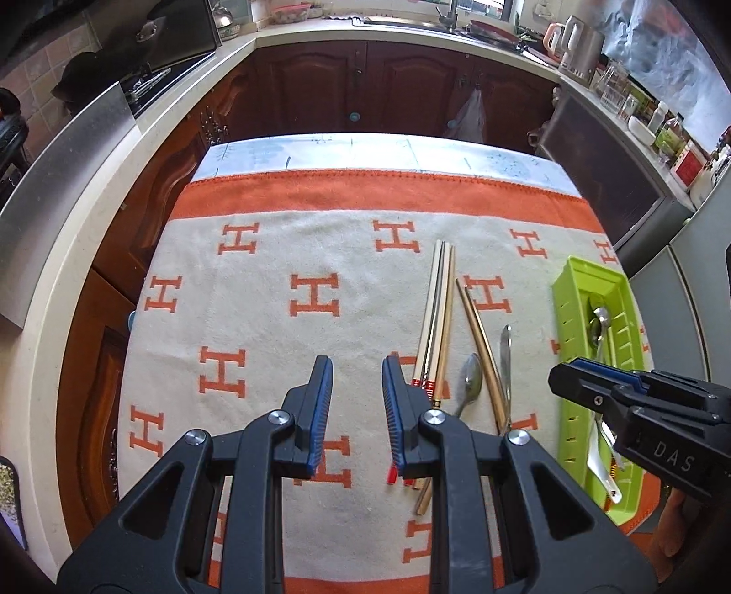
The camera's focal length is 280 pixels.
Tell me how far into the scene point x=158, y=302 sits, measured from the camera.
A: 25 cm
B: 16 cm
A: 25 cm
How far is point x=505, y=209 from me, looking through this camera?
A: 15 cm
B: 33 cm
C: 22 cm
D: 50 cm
B: 33 cm
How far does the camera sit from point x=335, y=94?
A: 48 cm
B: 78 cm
B: 78 cm
